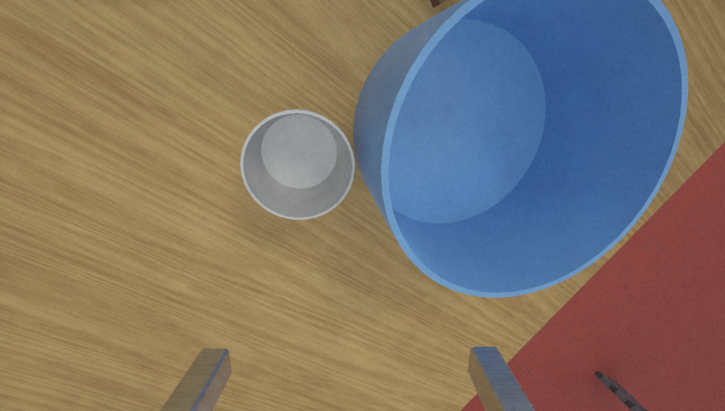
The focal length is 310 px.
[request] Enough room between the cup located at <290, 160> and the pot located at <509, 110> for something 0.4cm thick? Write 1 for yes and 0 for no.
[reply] 1
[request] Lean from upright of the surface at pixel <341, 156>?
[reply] 9 deg.
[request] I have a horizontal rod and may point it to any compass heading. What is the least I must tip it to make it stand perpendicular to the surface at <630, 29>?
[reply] 1 deg.
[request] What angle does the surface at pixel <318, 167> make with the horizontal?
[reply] 0 deg.
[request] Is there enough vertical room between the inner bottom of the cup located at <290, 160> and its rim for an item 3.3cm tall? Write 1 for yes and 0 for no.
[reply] 1
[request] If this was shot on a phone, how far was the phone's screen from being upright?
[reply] 66 deg.
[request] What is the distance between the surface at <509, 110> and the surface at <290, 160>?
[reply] 18.5cm.
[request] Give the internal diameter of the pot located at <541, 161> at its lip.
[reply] 16.8cm.
